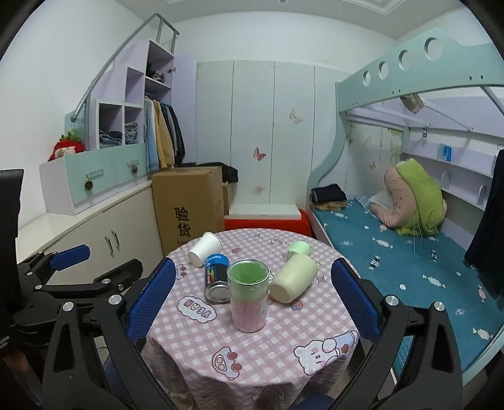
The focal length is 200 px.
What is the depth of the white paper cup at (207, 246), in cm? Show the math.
Physical size ~ 10.3 cm
Edges: (193, 264), (217, 236)
Size in pixels = sqrt((217 - 193)**2 + (264 - 236)**2) = 37 px
Depth = focal length * physical size / size in pixels = 200 * 10.3 / 37 = 55.7 cm
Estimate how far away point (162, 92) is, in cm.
152.3
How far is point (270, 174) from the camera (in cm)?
186.1
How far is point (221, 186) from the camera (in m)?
1.468
